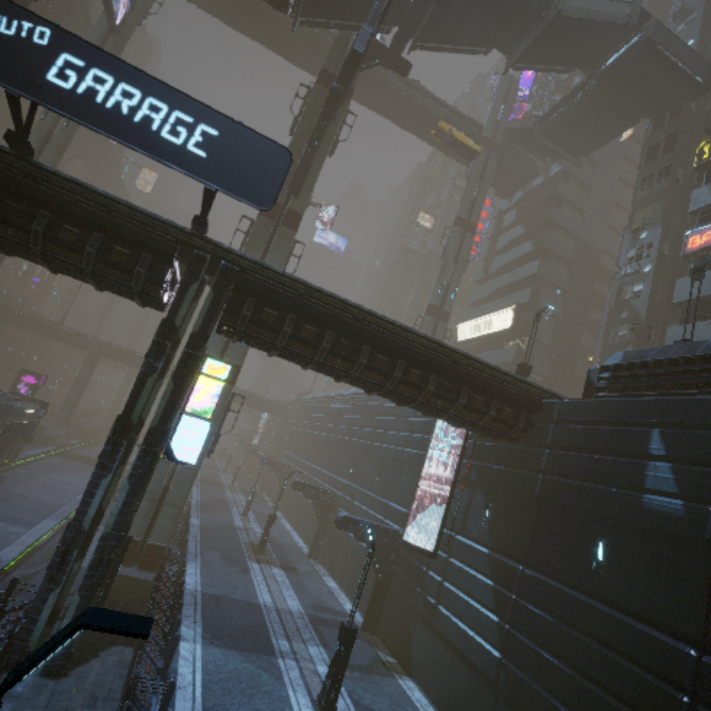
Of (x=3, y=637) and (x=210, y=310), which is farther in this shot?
(x=210, y=310)

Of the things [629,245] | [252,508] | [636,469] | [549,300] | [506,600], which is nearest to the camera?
[636,469]

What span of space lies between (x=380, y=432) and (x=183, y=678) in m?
19.6

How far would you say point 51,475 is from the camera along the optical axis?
129ft

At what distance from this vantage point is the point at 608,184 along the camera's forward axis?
4701cm

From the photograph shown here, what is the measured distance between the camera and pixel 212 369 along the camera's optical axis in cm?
1451

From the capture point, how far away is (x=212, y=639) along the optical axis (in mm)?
17186

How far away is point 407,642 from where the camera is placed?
20.3 m

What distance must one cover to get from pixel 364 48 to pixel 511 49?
14.9m

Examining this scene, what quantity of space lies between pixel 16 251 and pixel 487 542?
18640 mm

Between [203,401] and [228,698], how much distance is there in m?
8.66

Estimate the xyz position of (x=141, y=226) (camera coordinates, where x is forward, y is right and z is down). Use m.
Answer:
(13.73, -6.12, -3.73)

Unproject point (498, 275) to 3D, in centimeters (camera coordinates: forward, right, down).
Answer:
(5112, 1625, -900)

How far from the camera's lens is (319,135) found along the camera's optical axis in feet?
82.8

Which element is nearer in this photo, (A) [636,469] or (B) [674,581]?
(B) [674,581]

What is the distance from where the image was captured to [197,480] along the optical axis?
54.7 metres

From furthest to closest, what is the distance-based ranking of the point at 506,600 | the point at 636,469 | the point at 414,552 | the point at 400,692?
the point at 414,552
the point at 400,692
the point at 506,600
the point at 636,469

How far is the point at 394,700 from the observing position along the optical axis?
1675 centimetres

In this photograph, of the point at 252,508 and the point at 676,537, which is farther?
the point at 252,508

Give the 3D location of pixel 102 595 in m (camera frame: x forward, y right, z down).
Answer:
(16.60, -8.65, 8.25)

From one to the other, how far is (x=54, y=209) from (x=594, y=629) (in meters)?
18.6

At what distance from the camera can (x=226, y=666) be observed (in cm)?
1560

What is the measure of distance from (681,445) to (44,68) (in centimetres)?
1837
